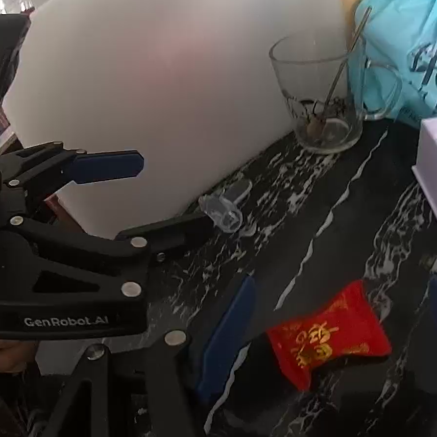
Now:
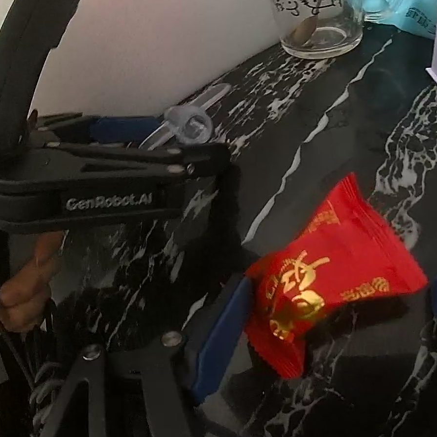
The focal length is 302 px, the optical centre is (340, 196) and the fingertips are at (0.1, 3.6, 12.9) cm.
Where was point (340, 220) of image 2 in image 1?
[348, 306]
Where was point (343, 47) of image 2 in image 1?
[347, 143]
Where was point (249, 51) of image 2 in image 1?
[269, 140]
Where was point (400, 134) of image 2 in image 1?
[386, 230]
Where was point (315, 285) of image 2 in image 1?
[329, 342]
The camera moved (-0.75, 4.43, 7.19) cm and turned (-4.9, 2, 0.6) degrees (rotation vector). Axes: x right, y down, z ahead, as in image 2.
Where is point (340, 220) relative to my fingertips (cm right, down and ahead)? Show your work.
Same point in image 1: (348, 306)
Lens distortion: too large to triangulate
Estimated depth ~ 11.4 cm
Right of the camera = (x - centre x) * depth / focal length = (340 - 340) * 11.4 / 302 = 0.0 cm
Down from the camera = (y - centre y) * depth / focal length = (220 - 196) * 11.4 / 302 = 0.9 cm
From the fingertips = (right, down, depth) - fingertips = (0.0, 0.9, 11.4) - (0.1, 3.6, 12.9) = (-0.1, -2.7, -1.5) cm
Between the fingers? no
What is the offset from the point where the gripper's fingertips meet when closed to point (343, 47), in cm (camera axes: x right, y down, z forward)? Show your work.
Same point in image 1: (347, 143)
Lens distortion: too large to triangulate
Estimated depth ~ 22.7 cm
Right of the camera ~ 0.3 cm
Down from the camera ~ -12.2 cm
From the fingertips = (right, down, depth) - fingertips = (0.3, -12.2, 22.7) - (0.1, 3.6, 12.9) = (0.2, -15.8, 9.8) cm
Between the fingers? no
